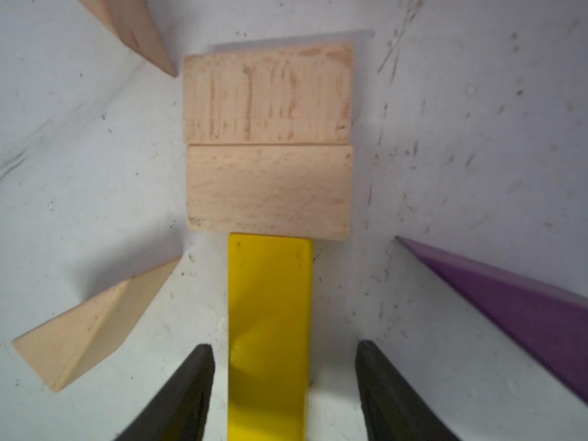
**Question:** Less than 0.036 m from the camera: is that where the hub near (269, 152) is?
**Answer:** No.

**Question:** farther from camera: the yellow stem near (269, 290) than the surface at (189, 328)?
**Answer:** No.

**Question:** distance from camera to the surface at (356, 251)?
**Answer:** I'd say 10.0 cm.

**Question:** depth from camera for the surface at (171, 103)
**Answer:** Close to 10.5 cm.

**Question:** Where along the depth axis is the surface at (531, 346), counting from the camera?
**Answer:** It's roughly 6.5 cm from the lens.

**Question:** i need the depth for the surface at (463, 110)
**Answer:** I'd say 8.9 cm.

